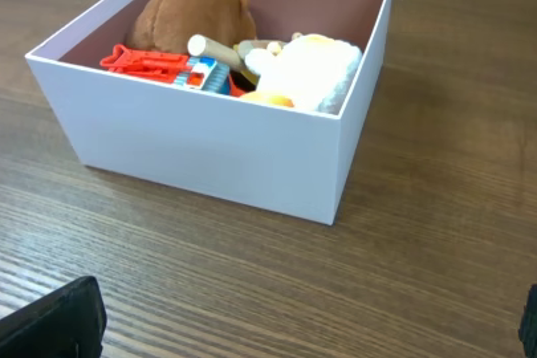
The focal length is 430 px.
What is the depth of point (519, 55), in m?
0.434
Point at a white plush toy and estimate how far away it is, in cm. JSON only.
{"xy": [305, 74], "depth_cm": 28.5}
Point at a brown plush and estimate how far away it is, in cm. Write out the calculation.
Location: (196, 5)
Opposite edges: (136, 20), (246, 4)
Size in pixels = sqrt((246 - 136)**2 + (20 - 4)**2) = 111 px
Physical size ~ 8.9 cm
Distance from the camera = focal length * physical size / size in pixels = 430 * 8.9 / 111 = 34.5 cm
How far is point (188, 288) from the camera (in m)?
0.249
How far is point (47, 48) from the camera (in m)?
0.261
